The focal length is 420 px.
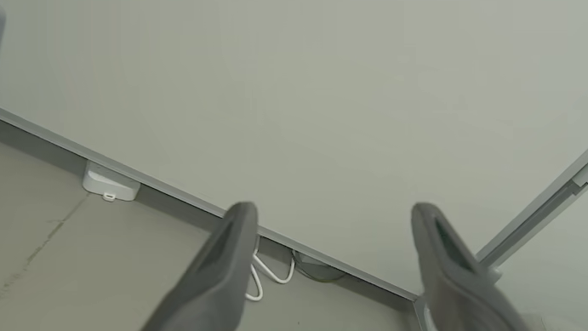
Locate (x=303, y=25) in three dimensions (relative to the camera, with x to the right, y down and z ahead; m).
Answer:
(0.016, -0.211, 0.637)

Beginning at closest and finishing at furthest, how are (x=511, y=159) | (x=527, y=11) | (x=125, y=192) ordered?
(x=527, y=11) → (x=511, y=159) → (x=125, y=192)

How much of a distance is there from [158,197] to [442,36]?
0.614 m

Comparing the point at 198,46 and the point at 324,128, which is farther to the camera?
the point at 324,128

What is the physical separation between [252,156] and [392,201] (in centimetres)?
28.0

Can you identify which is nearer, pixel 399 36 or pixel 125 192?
pixel 399 36

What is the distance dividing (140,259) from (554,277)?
875 millimetres

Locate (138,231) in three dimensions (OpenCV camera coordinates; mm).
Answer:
(-274, 118, 775)

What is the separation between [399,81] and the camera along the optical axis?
672 millimetres

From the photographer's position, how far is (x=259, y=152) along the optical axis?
74.9cm

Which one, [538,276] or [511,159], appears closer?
[511,159]

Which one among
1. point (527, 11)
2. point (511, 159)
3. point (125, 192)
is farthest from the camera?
point (125, 192)

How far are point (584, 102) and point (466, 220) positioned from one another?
307 mm

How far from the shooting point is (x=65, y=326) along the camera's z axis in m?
0.583

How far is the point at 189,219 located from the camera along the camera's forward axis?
0.865 meters

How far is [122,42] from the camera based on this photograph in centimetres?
66.5

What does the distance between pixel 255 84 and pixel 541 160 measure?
1.779ft

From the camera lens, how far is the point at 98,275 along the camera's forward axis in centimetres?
66.8

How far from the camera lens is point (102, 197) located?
797 mm

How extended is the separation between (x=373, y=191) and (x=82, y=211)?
51.2 centimetres

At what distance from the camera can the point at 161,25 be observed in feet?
2.131

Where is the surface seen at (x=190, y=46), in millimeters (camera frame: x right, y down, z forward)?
(-154, -180, 662)

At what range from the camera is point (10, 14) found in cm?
65.3
